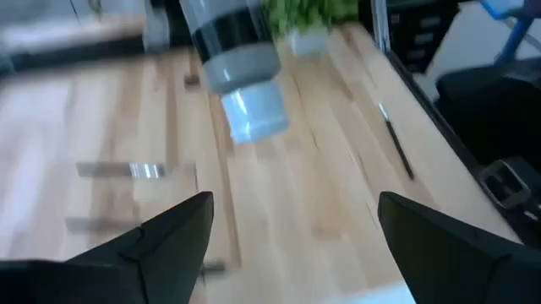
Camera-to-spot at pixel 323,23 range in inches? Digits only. 16.8
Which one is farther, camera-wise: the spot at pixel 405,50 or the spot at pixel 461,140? spot at pixel 405,50
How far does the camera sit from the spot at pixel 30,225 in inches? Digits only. 13.8
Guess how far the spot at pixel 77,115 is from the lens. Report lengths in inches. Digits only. 18.0
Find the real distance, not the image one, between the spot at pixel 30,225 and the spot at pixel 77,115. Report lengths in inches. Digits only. 7.6
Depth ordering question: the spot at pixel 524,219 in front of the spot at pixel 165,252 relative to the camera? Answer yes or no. No.
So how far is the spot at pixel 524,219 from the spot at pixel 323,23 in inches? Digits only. 14.6
